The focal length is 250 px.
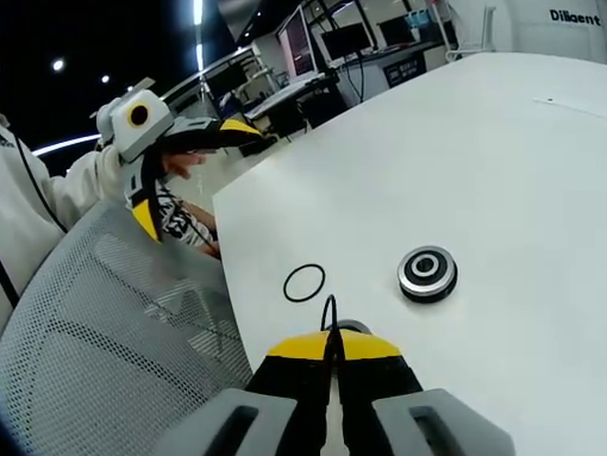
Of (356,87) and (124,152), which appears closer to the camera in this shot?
(124,152)

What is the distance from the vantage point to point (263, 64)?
4.543 m

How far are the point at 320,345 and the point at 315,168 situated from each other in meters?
0.360

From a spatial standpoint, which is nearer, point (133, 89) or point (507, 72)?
point (507, 72)

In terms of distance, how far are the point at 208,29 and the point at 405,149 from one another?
4.895m

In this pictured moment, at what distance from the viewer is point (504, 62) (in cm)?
48.1

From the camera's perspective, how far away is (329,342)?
97 millimetres

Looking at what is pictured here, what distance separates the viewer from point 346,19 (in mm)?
3292

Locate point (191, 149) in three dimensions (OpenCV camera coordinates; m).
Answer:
(-0.144, -0.096, 0.286)

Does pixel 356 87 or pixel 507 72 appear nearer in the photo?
pixel 507 72

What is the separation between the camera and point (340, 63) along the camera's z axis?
228.7cm

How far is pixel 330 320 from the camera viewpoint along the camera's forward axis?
18.9 centimetres

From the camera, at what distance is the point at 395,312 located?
0.543ft

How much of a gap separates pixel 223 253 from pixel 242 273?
7.5 centimetres

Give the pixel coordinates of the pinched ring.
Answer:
(330, 307)

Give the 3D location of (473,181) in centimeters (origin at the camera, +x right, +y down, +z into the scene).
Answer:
(17.6, -4.7, 21.7)

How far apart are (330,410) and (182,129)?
0.317 meters

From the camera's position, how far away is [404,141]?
353mm
